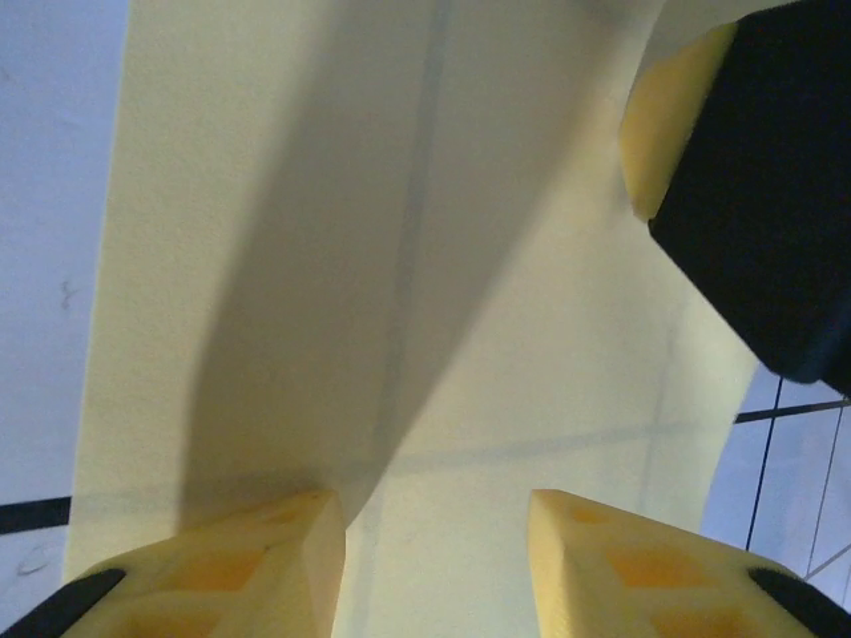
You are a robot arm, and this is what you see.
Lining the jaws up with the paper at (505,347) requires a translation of 16 mm to the right and 17 mm up.
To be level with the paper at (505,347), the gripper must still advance 31 mm.
